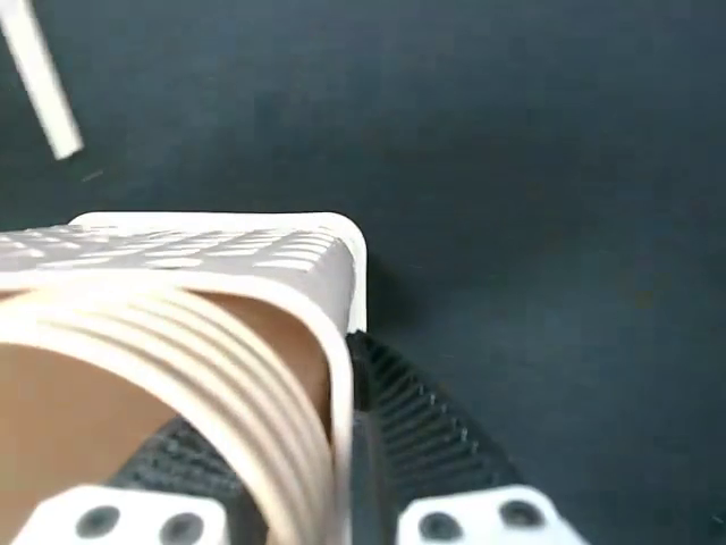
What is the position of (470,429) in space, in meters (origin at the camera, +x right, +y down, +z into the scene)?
(0.021, 0.031, 0.095)

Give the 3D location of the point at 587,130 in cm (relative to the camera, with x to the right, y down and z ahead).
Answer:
(9.8, -5.7, 22.0)

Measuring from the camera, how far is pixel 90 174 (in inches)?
9.17

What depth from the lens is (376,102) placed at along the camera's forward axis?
0.221 metres

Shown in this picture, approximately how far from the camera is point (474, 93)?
218mm

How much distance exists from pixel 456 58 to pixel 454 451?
0.174 meters

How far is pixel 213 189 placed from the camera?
0.763 ft

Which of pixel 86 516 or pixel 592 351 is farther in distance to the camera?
pixel 592 351

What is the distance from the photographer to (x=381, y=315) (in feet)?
0.798

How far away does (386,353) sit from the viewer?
121mm

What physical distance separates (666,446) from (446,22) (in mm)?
225

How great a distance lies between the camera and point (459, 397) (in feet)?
0.825

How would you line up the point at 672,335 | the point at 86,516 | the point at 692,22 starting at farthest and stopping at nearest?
the point at 672,335 > the point at 692,22 > the point at 86,516

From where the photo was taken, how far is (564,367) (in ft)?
0.807

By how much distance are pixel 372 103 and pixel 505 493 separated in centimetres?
17.7

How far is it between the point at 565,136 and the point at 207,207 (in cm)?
16.0

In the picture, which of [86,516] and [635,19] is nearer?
[86,516]

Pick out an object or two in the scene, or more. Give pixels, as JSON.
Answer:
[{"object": "basket wall", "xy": [228, 243]}, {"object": "cup rims", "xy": [217, 363]}]
